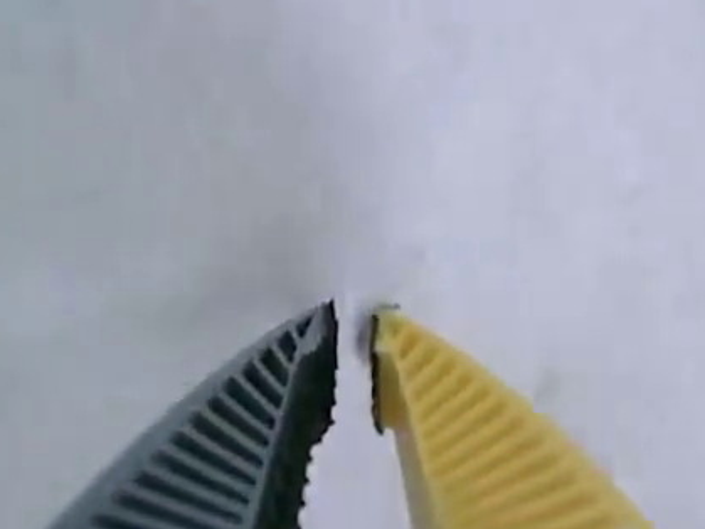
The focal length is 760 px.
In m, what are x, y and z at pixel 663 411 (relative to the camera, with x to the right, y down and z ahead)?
(0.063, 0.030, 0.152)

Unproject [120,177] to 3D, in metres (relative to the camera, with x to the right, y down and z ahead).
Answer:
(-0.043, -0.016, 0.145)

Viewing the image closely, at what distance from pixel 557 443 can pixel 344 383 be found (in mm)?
57

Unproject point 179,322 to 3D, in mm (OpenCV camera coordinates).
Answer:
(-33, 11, 147)

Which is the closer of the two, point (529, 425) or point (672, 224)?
point (529, 425)

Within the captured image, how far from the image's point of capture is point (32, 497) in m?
0.15

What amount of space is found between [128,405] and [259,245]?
3.8cm

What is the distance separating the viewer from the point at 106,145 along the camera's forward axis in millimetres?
145

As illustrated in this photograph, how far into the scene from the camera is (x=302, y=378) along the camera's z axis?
11.3 cm

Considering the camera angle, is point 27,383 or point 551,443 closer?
point 551,443

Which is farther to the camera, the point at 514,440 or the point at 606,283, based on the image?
the point at 606,283

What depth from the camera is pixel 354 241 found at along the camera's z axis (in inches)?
5.81

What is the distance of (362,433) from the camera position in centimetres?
14.9

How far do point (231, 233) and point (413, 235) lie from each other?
35mm

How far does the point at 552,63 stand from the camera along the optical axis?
14.8 centimetres

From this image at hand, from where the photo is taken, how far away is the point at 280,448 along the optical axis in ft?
0.33

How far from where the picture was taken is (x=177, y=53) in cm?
14.5

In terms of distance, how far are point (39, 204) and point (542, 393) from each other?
0.336 ft

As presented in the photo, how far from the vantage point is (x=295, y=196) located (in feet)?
0.48

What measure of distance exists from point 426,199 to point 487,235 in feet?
0.05

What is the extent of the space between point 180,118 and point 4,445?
68 millimetres
